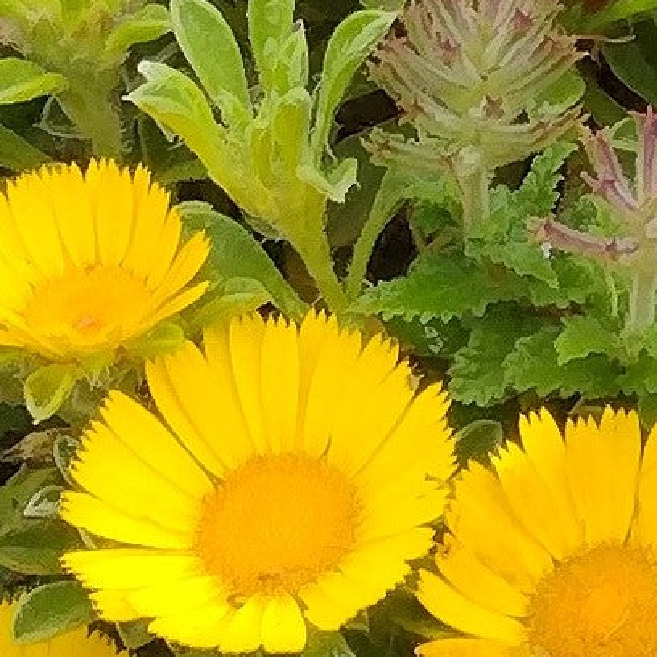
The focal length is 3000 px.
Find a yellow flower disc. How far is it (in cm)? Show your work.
Position in the image: (261, 487)
Opposite edges: (73, 570), (446, 401)
Apparent size = √((446 - 73)² + (570 - 401)²) = 409 px
True size ≈ 4.2 cm
Distance = focal length · true size / apparent size = 3000 · 4.2 / 409 = 30.8 cm
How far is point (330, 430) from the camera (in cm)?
31.0
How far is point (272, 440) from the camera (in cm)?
31.2
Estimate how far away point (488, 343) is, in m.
0.313
